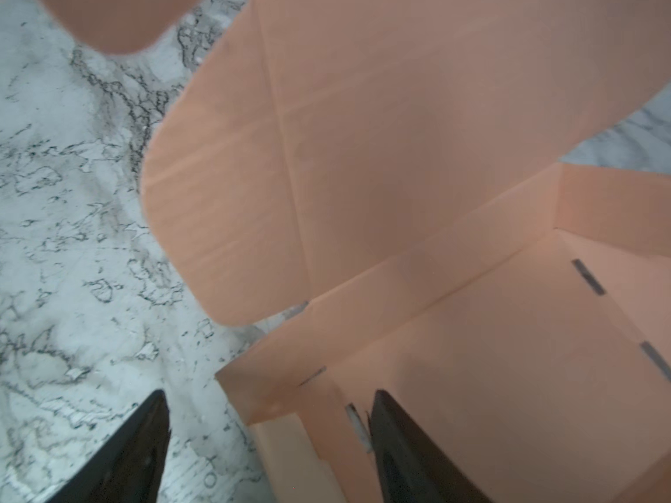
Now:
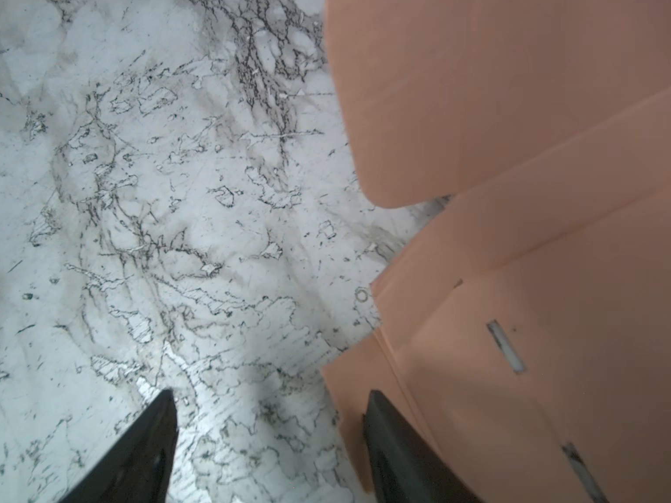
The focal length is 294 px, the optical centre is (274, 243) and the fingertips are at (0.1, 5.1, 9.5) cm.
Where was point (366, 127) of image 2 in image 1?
[205, 276]
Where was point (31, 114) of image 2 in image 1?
out of view
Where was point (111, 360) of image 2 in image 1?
out of view
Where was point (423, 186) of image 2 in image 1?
[271, 305]
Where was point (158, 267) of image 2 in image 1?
[12, 373]
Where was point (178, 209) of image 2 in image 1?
[46, 303]
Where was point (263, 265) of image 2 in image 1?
[137, 368]
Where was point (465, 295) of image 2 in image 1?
[325, 380]
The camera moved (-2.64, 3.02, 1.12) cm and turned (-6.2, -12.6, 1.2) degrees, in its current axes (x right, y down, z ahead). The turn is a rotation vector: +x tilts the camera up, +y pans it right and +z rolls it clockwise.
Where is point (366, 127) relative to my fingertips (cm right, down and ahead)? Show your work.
Same point in image 1: (205, 276)
Lens distortion: small, but non-square pixels can throw off triangulation
Depth by eye ≈ 8.0 cm
Right of the camera ≈ 2.5 cm
Down from the camera ≈ -2.9 cm
From the fingertips = (right, down, depth) − fingertips = (2.5, -2.9, 8.0) − (0.1, 5.1, 9.5) = (2.4, -8.0, -1.5) cm
Between the fingers? no
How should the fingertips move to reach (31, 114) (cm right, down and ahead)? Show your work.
Same point in image 1: out of view, so can't triangulate
Depth by eye ≈ 19.2 cm
Right of the camera ≈ -15.9 cm
Down from the camera ≈ -7.9 cm
From the fingertips = (right, down, depth) − fingertips = (-15.9, -7.9, 19.2) − (0.1, 5.1, 9.5) = (-16.0, -13.0, 9.7) cm
Between the fingers? no
